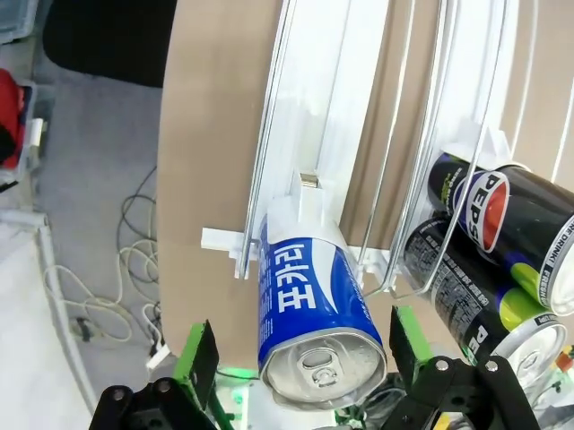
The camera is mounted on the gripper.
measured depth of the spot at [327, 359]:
11.7 cm
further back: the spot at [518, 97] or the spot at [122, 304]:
The spot at [122, 304]
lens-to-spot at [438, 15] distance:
18.3 cm
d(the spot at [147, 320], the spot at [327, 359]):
143.1 cm
